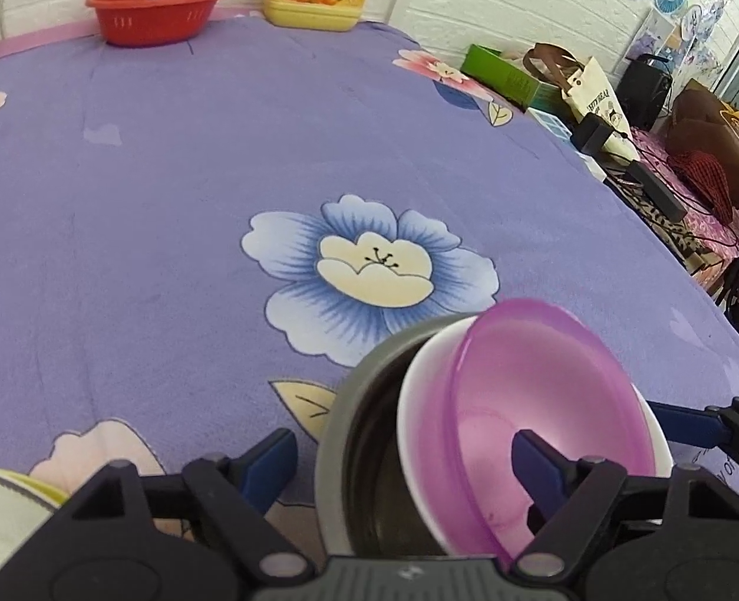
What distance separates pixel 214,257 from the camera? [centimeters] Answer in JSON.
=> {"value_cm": 21.3}
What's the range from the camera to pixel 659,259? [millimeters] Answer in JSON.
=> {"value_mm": 346}
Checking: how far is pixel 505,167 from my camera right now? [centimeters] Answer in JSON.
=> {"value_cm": 36.7}
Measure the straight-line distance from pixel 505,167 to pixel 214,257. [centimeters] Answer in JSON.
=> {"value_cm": 26.9}
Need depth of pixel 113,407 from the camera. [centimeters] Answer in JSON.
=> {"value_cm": 14.9}
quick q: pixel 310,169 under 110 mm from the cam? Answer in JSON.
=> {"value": false}
